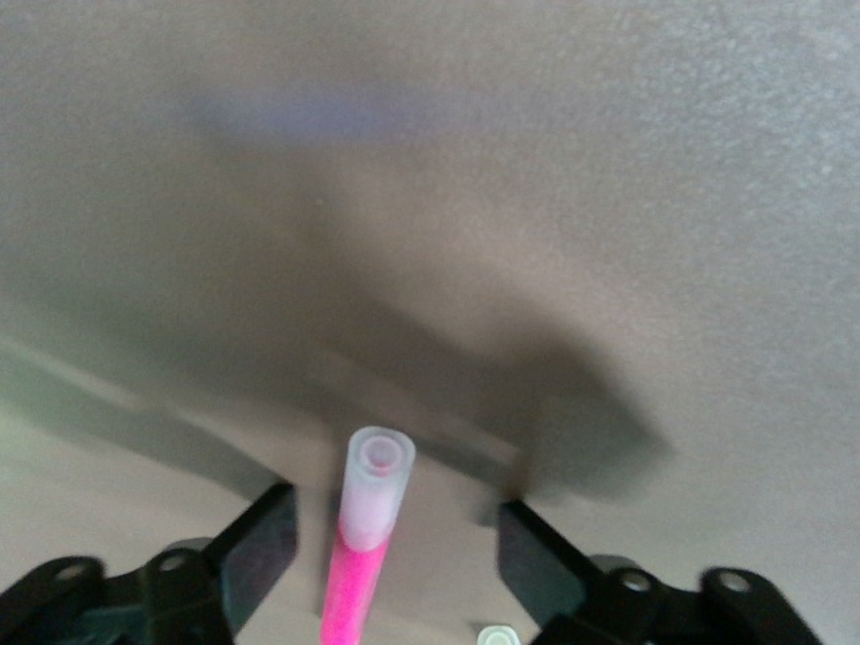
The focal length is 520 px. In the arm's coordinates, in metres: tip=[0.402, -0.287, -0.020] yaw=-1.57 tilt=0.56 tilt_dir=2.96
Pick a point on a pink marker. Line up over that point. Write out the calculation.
Pink marker: at (362, 551)
Going straight down, the gripper lands at: (400, 525)
Offset right in the image ≈ -0.008 m
Offset up in the image ≈ 0.014 m, after correcting for the viewing angle (in raw pixels, the point is below the landing spot)
Image right, in the arm's axes = (cos(yaw), sin(yaw)) = (cos(-1.57), sin(-1.57)) = (0.001, -1.000)
Image up, in the arm's axes = (-sin(yaw), cos(yaw)) = (1.000, 0.001)
Move = offset right × image right + offset up × image up = -0.008 × (0.001, -1.000) + 0.014 × (1.000, 0.001) = (0.014, 0.008) m
New position = tip + move = (0.402, -0.287) + (0.014, 0.008) = (0.416, -0.279) m
Distance to move = √(0.014² + 0.008²) = 0.016 m
Lined up already (within 0.02 m)? 0.016 < 0.02, so yes
